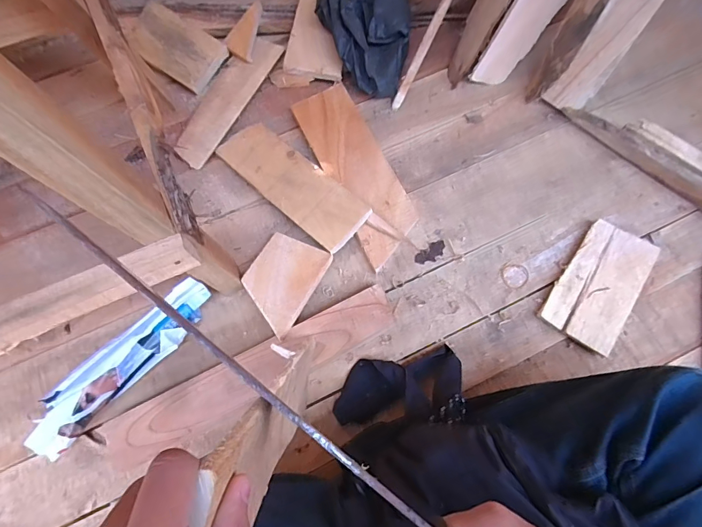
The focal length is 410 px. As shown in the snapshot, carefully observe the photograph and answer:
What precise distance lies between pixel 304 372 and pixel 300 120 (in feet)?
1.318

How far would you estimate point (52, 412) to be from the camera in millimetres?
515

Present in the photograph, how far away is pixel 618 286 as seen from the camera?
56.6cm

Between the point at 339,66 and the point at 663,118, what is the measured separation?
551 mm

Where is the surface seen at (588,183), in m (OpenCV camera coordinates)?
(0.368, -0.123, 0.640)

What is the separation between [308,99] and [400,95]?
15.0cm

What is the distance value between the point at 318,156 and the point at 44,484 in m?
0.567

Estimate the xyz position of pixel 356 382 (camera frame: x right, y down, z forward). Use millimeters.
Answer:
(7, 154, 538)

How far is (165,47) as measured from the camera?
27.11 inches

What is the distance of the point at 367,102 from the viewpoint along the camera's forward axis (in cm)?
68.6

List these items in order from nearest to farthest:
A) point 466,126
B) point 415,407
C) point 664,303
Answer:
point 415,407 < point 664,303 < point 466,126

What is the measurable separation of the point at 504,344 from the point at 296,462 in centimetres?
31.2

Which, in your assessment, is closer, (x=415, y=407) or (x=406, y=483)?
(x=406, y=483)

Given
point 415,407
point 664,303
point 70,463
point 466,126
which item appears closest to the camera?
point 415,407

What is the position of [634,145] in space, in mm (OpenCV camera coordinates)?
(428, -178, 624)

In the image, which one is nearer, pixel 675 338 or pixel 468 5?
pixel 675 338

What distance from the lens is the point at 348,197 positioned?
1.953 ft

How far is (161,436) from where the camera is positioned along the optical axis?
50.0 cm

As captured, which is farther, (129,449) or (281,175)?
(281,175)

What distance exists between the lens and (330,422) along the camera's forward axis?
0.530 m

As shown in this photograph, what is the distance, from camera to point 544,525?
1.034 ft

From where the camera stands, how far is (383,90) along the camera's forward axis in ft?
2.136

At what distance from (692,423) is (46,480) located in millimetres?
700
